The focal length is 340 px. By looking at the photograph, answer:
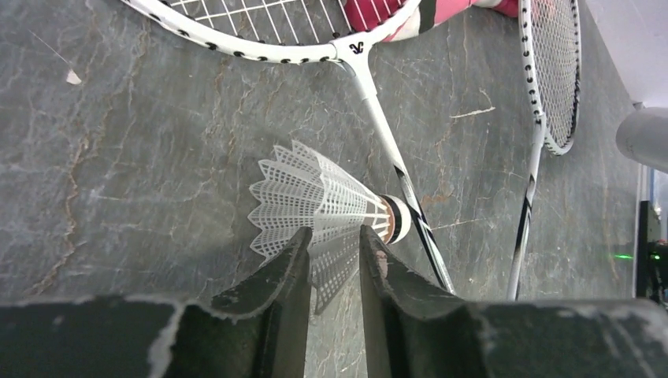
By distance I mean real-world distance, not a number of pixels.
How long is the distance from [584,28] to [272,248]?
55.2 centimetres

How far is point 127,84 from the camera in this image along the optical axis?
0.415 ft

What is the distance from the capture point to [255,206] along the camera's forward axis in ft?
0.496

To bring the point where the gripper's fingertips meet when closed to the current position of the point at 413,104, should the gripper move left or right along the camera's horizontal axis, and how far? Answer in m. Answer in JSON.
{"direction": "right", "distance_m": 0.051}

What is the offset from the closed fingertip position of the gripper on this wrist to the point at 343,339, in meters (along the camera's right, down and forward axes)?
(0.004, 0.056, 0.021)

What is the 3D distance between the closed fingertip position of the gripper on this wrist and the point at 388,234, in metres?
0.026

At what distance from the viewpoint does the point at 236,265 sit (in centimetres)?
14.3

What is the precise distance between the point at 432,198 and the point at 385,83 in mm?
80

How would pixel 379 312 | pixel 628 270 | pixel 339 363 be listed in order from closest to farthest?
1. pixel 379 312
2. pixel 339 363
3. pixel 628 270

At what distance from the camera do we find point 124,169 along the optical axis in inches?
4.85

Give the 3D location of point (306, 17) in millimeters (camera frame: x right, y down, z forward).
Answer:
(-17, -90, 177)

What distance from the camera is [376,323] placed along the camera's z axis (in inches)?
3.14

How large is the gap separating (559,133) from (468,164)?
169mm

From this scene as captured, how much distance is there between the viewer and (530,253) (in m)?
0.297

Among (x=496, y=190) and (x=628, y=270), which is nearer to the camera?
(x=496, y=190)

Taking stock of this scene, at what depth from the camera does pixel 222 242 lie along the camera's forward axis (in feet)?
0.462

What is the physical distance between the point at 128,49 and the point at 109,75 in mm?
13

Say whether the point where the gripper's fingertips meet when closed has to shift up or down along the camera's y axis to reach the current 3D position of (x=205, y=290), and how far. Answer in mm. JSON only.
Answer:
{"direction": "down", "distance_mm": 21}

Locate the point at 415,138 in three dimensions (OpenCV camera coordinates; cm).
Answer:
(5.0, -3.3, 22.2)

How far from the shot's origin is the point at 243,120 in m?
0.153

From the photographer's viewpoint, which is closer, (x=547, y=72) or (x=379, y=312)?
(x=379, y=312)

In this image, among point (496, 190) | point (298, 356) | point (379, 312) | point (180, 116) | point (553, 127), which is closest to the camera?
point (379, 312)

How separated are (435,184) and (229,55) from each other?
0.148 meters

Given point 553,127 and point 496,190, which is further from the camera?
point 553,127

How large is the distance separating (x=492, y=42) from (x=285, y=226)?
0.266m

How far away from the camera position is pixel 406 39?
0.753ft

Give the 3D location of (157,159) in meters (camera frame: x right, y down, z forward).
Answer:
(-0.070, -0.012, 0.130)
